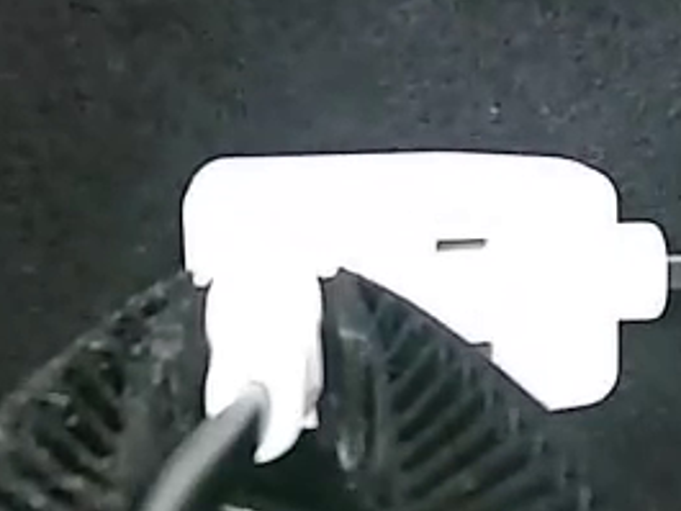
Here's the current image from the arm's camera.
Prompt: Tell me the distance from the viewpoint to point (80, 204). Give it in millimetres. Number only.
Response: 144

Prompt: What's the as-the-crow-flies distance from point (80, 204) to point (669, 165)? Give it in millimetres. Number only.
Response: 75

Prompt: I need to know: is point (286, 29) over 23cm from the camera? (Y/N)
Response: N.

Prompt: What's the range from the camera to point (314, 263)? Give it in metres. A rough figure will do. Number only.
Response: 0.13

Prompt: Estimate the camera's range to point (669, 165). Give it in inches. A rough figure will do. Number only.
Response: 6

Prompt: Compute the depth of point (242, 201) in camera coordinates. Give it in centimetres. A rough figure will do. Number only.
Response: 14

